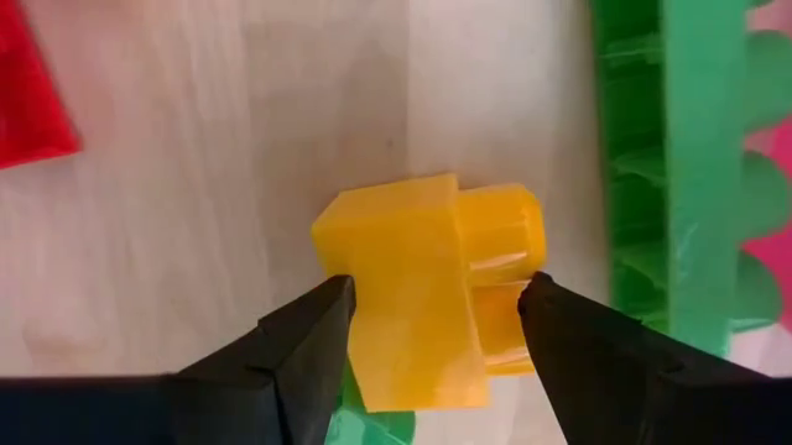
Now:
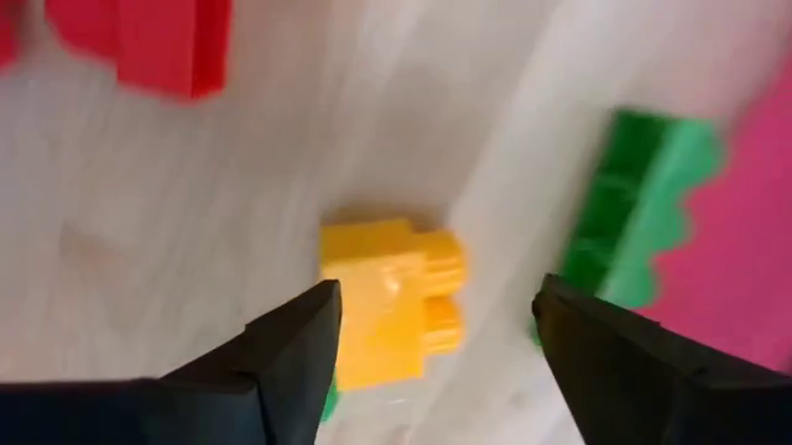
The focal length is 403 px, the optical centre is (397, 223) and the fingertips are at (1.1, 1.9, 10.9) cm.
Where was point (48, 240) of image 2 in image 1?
[20, 355]
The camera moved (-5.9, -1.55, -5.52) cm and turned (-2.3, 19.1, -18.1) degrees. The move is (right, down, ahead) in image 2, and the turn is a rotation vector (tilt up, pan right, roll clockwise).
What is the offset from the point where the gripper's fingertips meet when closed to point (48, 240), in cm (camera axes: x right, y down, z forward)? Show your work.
Match in image 1: (20, 355)
Lens distortion: small
With the camera's turn undone = (20, 355) rotated by (2.3, -19.1, 18.1) degrees = (-402, 186)
Parallax in x = -402 - 48 = -450 px
Pixels from centre = -402 - 397 = -799 px
Depth = (focal length · move right - pixels from centre · move ahead) / parallax = (403 · (-5.9) - (-799) · (-5.52)) / (-450) = (-2377.7 - 4410.48) / (-450) = -6788.18 / (-450) = 15.1 cm
Right of the camera = (x - centre x) · depth / focal length = (48 - 397) · 15.1 / 403 = -13.1 cm
Down from the camera = (y - centre y) · depth / focal length = (240 - 223) · 15.1 / 403 = 0.6 cm
Offset = (right, down, depth) - fingertips = (-13.1, 0.6, 15.1) - (1.1, 1.9, 10.9) = (-14.2, -1.3, 4.2) cm
Is that point where the fingertips would close? no
